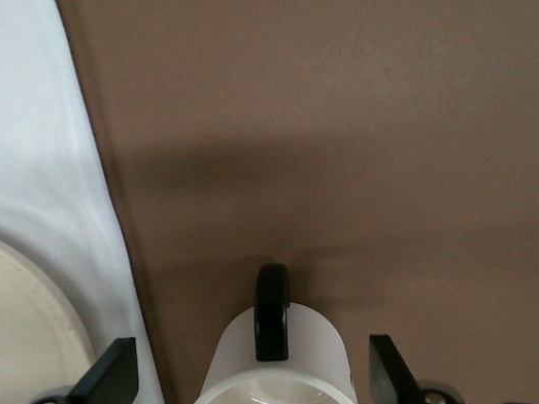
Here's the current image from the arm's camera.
Compute the position of the cup relative to the camera in cm. Axis convention: x right, y up, z backward. (2.0, -13.7, -27.1)
x, y, z in cm of the handle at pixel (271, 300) relative to the camera (x right, y up, z backward)? (-0.4, -5.0, -19.6)
